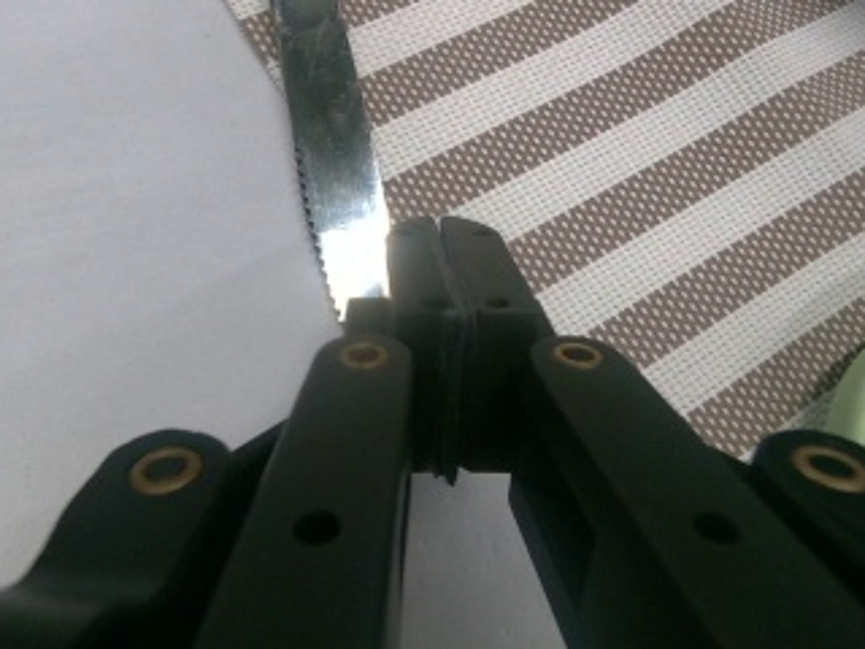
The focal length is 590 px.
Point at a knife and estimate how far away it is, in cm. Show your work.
Location: (344, 201)
Edge pixels: (299, 161), (368, 146)
Size in the image = √((368 − 299)² + (161 − 146)²) = 71 px
True size ≈ 1.4 cm
Depth = focal length × true size / size in the image = 590 × 1.4 / 71 = 11.6 cm
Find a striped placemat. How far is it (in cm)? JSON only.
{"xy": [706, 150], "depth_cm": 12.5}
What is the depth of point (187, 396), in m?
0.103
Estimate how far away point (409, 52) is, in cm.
12.3
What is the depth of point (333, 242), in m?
0.111
